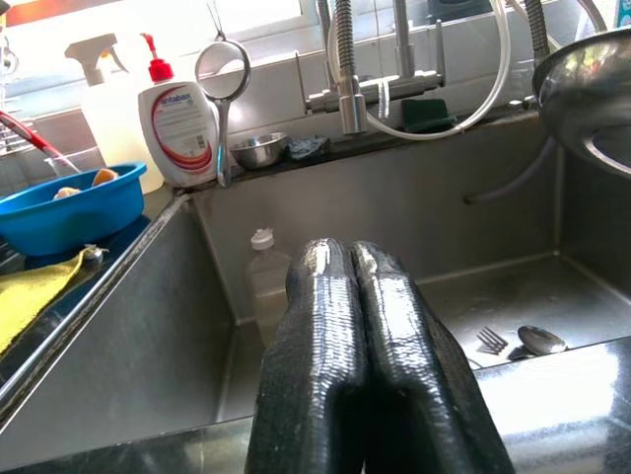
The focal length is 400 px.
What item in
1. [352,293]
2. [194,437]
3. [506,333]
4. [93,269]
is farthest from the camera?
[506,333]

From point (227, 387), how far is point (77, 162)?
0.369 m

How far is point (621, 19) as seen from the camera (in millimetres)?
503

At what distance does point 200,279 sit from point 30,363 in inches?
11.10

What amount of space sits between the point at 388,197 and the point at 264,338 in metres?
0.266

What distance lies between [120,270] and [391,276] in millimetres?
319

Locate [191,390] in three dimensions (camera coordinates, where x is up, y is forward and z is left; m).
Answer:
(-0.162, 0.406, 0.133)

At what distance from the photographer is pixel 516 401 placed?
13.3 centimetres

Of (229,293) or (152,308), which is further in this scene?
(229,293)

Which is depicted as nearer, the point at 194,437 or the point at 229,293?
the point at 194,437

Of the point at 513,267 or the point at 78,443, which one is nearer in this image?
the point at 78,443

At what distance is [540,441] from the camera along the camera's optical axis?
11.9 centimetres

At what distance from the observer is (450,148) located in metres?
0.544

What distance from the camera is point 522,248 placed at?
0.610 m

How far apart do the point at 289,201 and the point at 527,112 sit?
35.3cm

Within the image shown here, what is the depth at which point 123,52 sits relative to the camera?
0.502 metres

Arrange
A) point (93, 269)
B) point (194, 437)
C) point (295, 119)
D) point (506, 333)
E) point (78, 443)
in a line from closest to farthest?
point (194, 437) < point (78, 443) < point (93, 269) < point (506, 333) < point (295, 119)

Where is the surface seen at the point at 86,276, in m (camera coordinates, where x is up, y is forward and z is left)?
(-0.034, 0.315, 0.189)

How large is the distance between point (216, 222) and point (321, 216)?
151mm

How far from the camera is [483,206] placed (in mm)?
580

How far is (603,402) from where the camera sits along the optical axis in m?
0.126

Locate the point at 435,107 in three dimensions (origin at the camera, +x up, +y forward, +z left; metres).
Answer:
(0.184, 0.566, -0.168)

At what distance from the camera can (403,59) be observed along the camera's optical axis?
0.513 m
